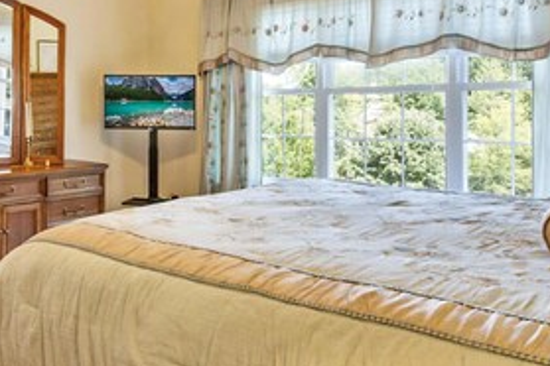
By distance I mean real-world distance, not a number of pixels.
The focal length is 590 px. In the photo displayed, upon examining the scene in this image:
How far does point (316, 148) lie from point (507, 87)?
1305 millimetres

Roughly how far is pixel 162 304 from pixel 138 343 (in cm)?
11

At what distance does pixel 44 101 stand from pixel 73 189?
71cm

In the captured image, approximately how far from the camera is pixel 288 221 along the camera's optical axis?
82.9 inches

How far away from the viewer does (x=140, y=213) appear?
2.06m

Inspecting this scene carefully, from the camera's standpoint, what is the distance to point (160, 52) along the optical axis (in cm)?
497

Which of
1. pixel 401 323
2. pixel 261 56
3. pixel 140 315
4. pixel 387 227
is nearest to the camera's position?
pixel 401 323

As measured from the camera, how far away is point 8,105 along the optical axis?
3.80 metres

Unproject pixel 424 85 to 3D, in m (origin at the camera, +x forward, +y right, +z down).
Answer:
(3.91, 0.94, -0.64)

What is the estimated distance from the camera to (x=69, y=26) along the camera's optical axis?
4332 millimetres

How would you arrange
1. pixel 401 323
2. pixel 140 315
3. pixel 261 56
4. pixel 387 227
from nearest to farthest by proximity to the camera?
pixel 401 323
pixel 140 315
pixel 387 227
pixel 261 56

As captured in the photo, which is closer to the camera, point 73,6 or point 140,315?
point 140,315

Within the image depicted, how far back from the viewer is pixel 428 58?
3885 millimetres

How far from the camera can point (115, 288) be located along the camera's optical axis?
151 centimetres

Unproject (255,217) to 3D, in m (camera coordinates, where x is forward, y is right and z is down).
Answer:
(2.15, -0.08, 0.12)

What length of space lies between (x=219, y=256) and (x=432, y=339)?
58cm

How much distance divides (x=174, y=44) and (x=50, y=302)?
11.9 feet

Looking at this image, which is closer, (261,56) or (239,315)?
(239,315)

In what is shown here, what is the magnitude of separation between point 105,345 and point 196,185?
3449mm

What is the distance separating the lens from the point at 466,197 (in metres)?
2.78

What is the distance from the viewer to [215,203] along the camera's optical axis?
2.38 metres

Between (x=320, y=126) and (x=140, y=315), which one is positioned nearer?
(x=140, y=315)

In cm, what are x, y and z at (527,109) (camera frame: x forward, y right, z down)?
(367, 145, -46)
